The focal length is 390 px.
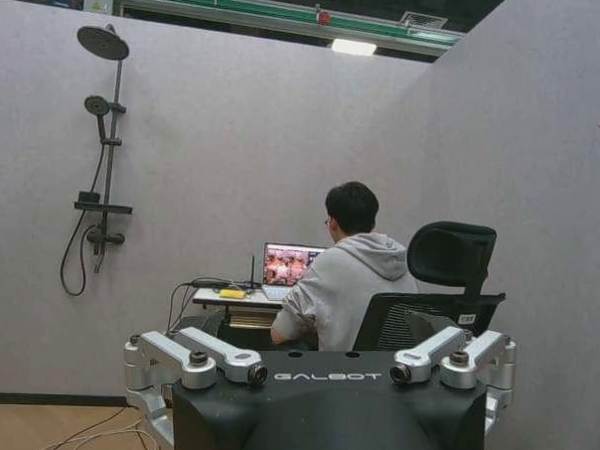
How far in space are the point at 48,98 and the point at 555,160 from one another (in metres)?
2.40

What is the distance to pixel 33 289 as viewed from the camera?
2052 millimetres

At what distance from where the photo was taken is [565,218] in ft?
4.23

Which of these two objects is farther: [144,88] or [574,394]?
[144,88]

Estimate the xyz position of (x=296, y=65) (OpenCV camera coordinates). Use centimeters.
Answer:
(-1.9, -92.8, 225.8)

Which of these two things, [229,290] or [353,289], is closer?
[353,289]

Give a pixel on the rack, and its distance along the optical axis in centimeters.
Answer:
[106, 208], 198.5 centimeters

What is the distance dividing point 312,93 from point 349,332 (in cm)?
154.7

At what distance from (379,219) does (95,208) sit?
5.104 ft

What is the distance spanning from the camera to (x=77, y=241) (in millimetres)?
2083

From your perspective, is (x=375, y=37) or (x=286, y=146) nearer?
(x=286, y=146)

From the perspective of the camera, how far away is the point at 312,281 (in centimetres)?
121.1

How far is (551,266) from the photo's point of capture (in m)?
1.32

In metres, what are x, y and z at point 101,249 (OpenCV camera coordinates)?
(-1.056, 0.133, 2.055)

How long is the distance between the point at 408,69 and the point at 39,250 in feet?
7.64

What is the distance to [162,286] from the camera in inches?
84.56

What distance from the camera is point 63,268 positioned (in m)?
2.07

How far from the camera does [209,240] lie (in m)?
2.18
